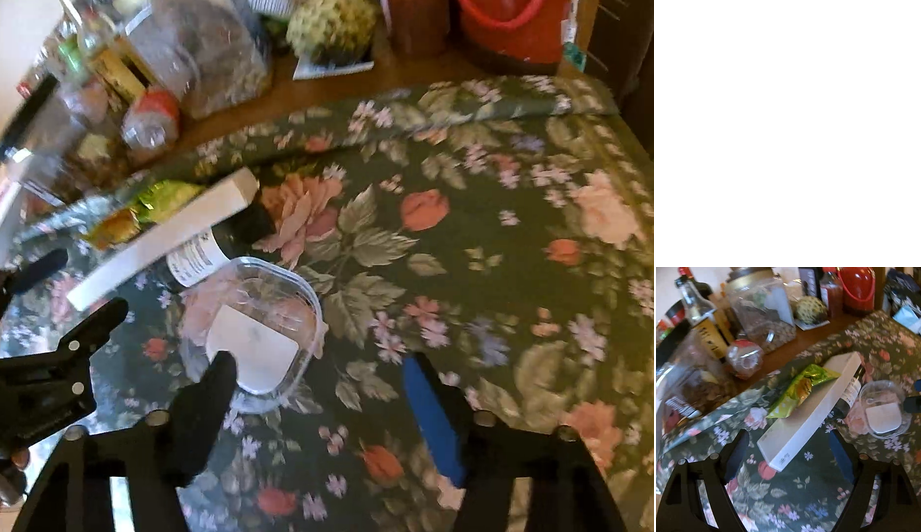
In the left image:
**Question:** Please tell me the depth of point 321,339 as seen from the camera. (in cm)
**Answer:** approximately 14.6 centimeters

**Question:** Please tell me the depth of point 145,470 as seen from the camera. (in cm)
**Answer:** approximately 4.8 centimeters

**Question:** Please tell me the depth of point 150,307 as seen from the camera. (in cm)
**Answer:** approximately 18.2 centimeters

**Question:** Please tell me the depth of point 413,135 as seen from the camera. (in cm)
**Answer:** approximately 17.7 centimeters

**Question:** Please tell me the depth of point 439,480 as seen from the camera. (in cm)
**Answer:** approximately 11.0 centimeters

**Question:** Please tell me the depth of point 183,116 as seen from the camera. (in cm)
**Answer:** approximately 24.3 centimeters

